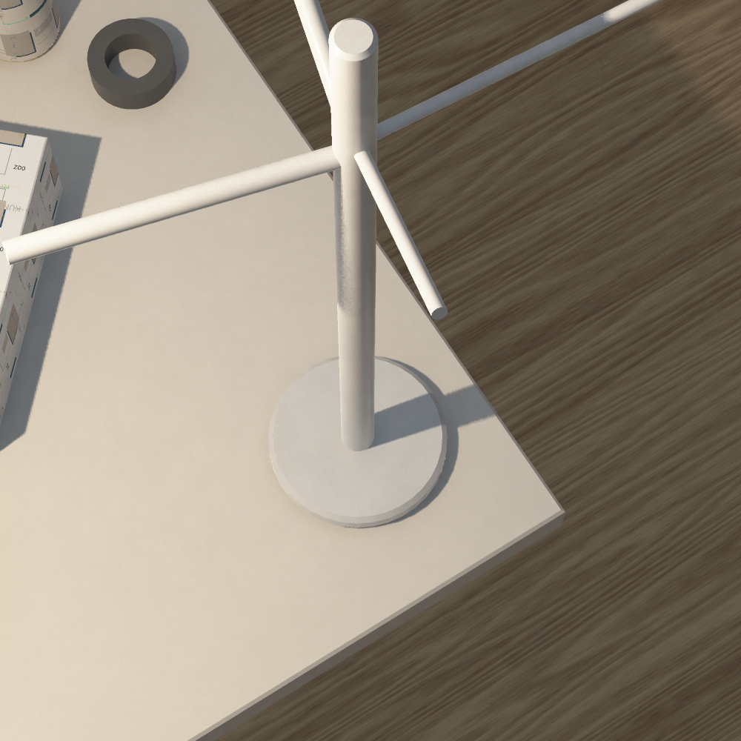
**The spot at 296,476: less than 2 metres from camera? Answer yes or no.**
Yes.

**Is the spot at 99,94 or the spot at 626,410 the nearer one?**
The spot at 99,94.

**Say how much deeper the spot at 720,177 sits than the spot at 9,46.**
0.94 metres.

**At what distance from the camera does the spot at 427,9 appear?**
2.36 metres.

**Tell me the distance between the camera and the spot at 384,326.**
1.30 metres.

**How far is it from the spot at 9,46 over to the spot at 296,476?**
0.33 metres.

